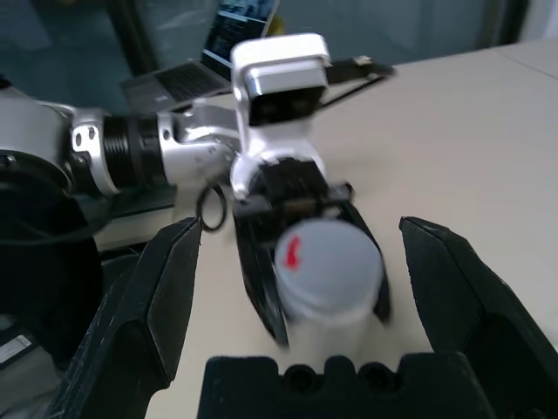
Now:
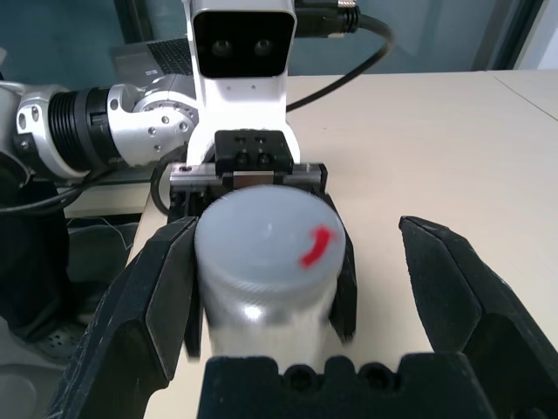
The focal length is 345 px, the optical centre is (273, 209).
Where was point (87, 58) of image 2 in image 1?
[99, 96]
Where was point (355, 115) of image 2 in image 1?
[371, 108]
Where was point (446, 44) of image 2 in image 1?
[445, 30]
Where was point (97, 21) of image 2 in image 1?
[105, 60]
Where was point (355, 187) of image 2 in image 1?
[386, 175]
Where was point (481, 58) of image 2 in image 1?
[484, 38]
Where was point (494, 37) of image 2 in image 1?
[493, 16]
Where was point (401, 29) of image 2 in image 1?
[398, 22]
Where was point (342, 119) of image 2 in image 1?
[359, 114]
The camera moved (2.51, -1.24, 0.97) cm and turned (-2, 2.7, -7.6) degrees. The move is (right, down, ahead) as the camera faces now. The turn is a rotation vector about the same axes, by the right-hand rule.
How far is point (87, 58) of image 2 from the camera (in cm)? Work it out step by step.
In image 1: (99, 96)
Lens distortion: small
With the camera's turn undone = (99, 96) rotated by (2, -2.7, 7.6) degrees = (94, 55)
Parallax in x = 94 - 87 = 7 px, too small to triangulate
Estimated depth: about 136.5 cm
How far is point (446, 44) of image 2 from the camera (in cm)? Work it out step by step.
In image 1: (445, 30)
Lens distortion: small
With the camera's turn undone = (445, 30) rotated by (2, -2.7, 7.6) degrees = (451, 42)
Parallax in x = 451 - 446 = 5 px, too small to triangulate
Estimated depth: about 146.2 cm
